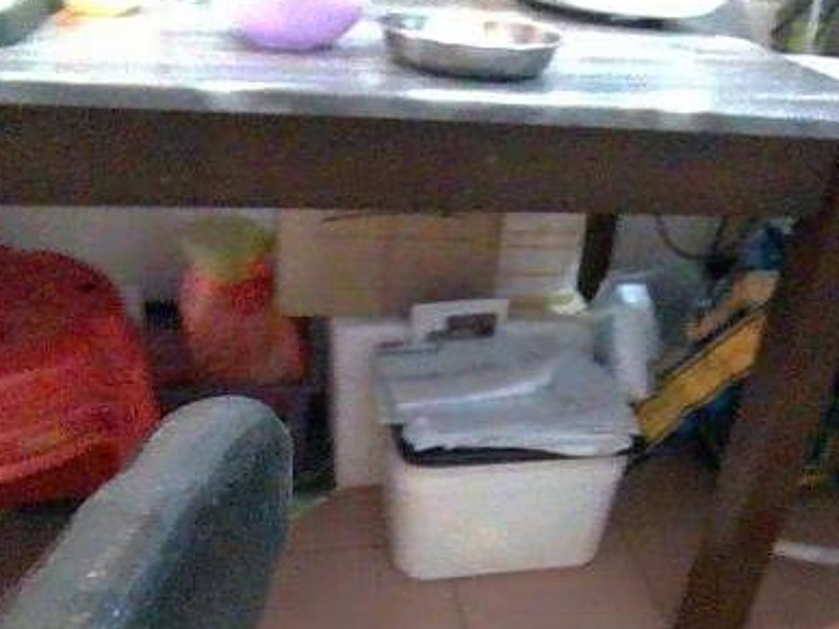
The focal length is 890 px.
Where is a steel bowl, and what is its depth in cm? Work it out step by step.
Position in the image: (467, 46)
Edges: (387, 42), (554, 53)
Size in the image = √((554 - 387)² + (53 - 42)²) = 167 px
Real size ≈ 12.9 cm
Depth = focal length · real size / size in the image = 890 · 12.9 / 167 = 68.7 cm
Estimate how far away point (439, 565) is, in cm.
123.0
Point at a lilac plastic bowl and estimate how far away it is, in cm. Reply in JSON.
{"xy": [287, 3], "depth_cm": 66.3}
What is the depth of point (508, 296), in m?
1.306
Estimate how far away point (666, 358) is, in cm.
129.8
